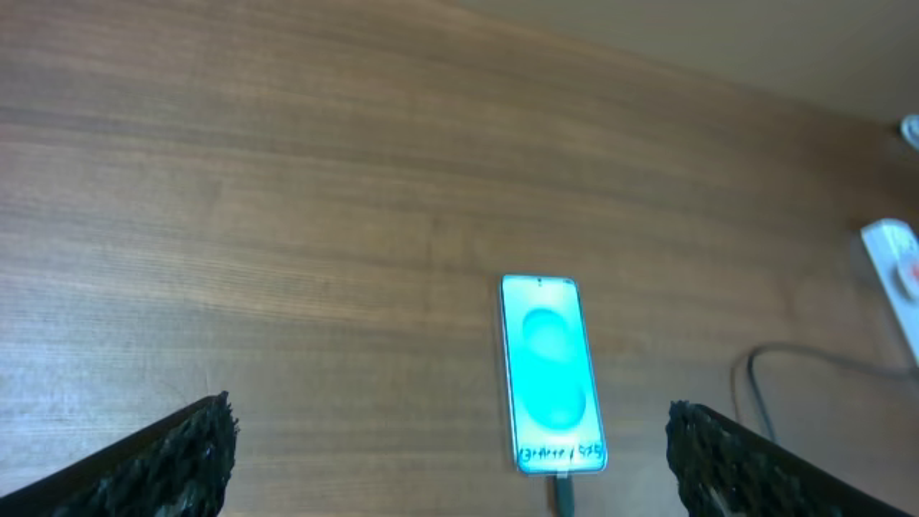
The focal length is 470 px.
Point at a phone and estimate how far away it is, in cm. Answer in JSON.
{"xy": [556, 422], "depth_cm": 33.5}
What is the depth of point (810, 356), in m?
0.45
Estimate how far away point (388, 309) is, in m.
0.34
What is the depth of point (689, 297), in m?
0.43
